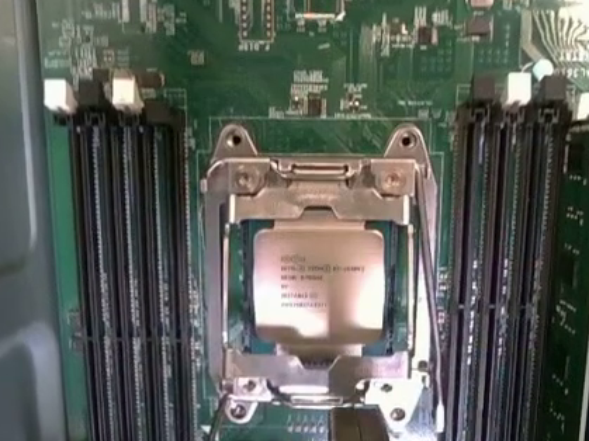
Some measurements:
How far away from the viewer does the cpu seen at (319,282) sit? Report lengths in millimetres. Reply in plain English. From the viewpoint of this photo, the cpu seen at (319,282) is 179 millimetres away.
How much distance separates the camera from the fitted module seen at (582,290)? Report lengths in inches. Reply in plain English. The camera is separated from the fitted module seen at (582,290) by 6.2 inches.
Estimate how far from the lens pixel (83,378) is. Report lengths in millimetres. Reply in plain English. The z-distance from the camera to pixel (83,378) is 196 millimetres.
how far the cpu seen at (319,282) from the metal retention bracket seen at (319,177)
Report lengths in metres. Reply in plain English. As the crow flies, the cpu seen at (319,282) to the metal retention bracket seen at (319,177) is 0.034 metres.
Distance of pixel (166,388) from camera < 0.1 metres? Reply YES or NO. NO.
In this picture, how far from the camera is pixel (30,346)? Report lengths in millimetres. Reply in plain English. Pixel (30,346) is at a depth of 185 millimetres.
